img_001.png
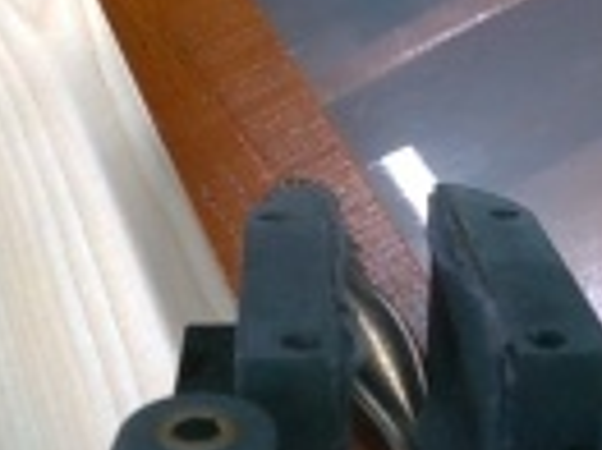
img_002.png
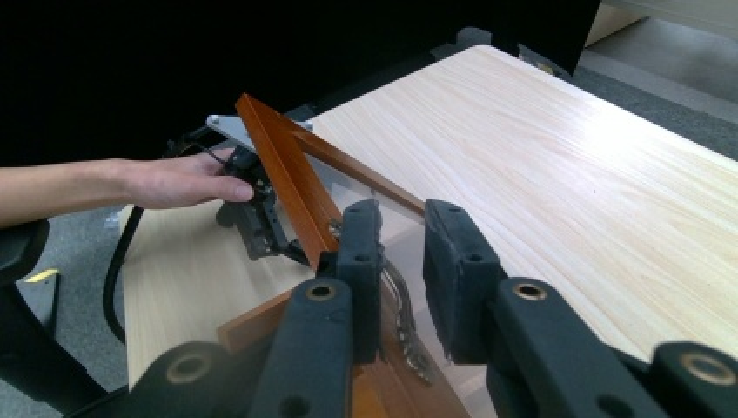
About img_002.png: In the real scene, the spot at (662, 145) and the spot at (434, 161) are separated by 246 millimetres, point to point.
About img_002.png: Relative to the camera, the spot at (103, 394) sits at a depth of 519 millimetres.
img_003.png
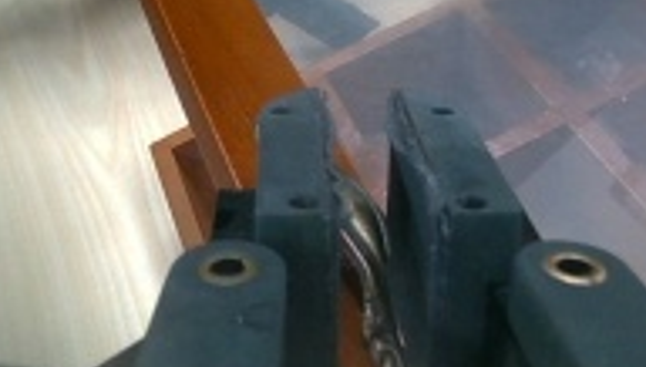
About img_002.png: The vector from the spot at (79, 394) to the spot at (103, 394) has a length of 36 millimetres.
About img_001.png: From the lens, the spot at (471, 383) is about 86 millimetres away.
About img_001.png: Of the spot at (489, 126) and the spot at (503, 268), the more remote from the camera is the spot at (489, 126).
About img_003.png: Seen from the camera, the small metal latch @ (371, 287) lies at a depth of 112 millimetres.
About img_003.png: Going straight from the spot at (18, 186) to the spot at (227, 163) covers 229 millimetres.
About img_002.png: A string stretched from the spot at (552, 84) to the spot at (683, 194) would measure 223 millimetres.
